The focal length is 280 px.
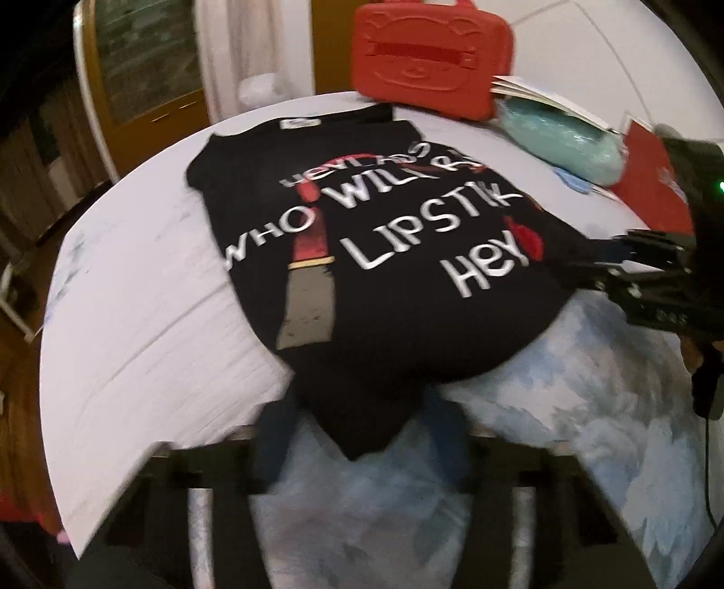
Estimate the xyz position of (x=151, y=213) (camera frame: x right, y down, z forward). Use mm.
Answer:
(-210, -95, 215)

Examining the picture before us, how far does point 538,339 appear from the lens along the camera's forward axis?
0.121m

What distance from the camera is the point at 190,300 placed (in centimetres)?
14.1

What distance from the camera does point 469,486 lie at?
0.059 metres

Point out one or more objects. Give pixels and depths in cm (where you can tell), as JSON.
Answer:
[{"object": "black T-shirt", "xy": [384, 281], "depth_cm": 11.9}, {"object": "round table", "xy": [135, 317], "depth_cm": 13.5}, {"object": "red bag", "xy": [651, 181]}]

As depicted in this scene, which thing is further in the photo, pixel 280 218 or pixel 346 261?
pixel 280 218

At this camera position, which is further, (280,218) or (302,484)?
(280,218)

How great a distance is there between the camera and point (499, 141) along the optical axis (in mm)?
330

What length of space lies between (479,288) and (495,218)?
0.056m

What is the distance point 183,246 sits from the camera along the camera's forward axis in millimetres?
174

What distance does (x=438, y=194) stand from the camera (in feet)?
0.500

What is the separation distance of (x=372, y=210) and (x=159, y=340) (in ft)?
0.458

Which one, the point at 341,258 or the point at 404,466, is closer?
the point at 404,466

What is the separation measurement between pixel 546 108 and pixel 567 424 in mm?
401

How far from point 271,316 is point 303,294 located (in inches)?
0.70

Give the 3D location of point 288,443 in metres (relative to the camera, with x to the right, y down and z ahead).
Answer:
(-0.023, 0.046, 0.083)

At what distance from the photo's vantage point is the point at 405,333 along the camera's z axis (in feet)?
0.347

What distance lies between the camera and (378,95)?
1.376ft
